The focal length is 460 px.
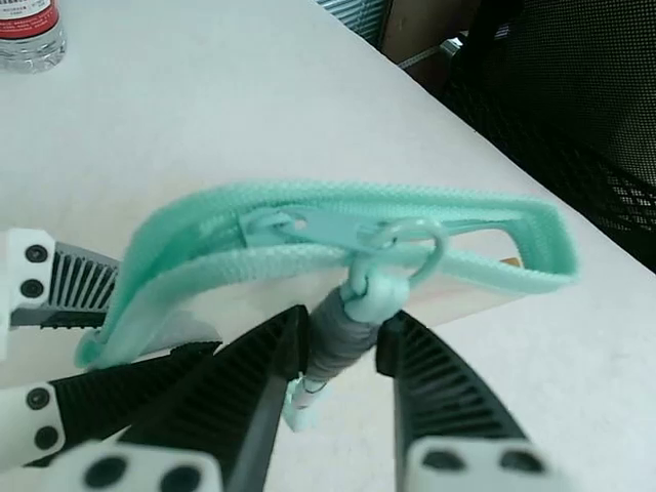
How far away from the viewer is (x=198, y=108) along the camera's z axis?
0.398 meters

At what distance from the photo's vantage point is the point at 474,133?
0.472 meters

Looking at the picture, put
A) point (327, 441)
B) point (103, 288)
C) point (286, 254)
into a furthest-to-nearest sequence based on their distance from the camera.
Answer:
point (327, 441) → point (103, 288) → point (286, 254)

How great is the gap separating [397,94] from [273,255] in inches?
16.03

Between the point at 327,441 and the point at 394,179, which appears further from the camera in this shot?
the point at 394,179

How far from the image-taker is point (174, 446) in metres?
0.080

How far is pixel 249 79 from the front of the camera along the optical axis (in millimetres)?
431

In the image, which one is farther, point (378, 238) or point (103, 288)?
point (103, 288)

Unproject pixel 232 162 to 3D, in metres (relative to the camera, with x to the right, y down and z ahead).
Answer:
(-0.087, -0.069, 0.378)

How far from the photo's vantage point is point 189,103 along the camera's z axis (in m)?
0.398

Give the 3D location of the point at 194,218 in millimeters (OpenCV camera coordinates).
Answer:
(-34, -6, 107)

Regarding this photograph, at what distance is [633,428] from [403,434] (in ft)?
1.171

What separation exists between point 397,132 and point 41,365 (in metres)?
0.339

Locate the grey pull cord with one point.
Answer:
(330, 351)

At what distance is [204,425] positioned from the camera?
8.6cm

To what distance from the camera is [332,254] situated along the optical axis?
0.108m

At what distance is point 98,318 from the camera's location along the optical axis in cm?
15.7

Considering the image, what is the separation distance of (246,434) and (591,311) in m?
0.388
